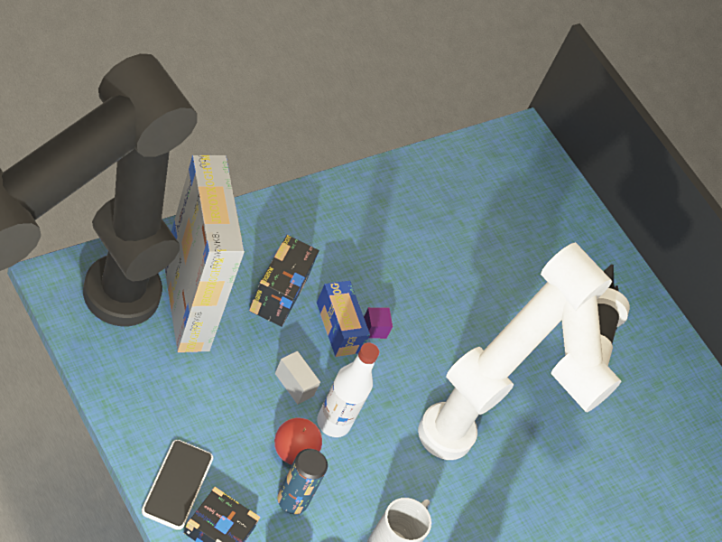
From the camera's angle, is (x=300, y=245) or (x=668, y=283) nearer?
(x=300, y=245)

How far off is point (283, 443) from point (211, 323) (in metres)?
0.234

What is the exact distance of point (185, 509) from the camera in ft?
7.811

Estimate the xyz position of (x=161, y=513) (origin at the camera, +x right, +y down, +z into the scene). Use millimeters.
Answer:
(-313, 381, 2367)

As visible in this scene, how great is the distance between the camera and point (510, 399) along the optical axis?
267.6 cm

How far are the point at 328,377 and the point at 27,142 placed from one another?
1248 mm

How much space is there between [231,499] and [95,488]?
0.761 m

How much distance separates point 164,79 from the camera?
2.134 metres

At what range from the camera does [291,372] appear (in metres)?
2.530

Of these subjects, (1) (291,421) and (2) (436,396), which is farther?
(2) (436,396)

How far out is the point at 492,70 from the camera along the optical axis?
13.259 feet

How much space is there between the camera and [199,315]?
246.4 centimetres

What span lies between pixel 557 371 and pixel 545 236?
0.598 m

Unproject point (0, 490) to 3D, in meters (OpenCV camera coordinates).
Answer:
(-0.717, 0.437, 2.997)

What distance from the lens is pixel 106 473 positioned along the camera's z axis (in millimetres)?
3079

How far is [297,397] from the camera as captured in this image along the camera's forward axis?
2.544 metres

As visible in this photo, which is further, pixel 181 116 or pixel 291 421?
pixel 291 421
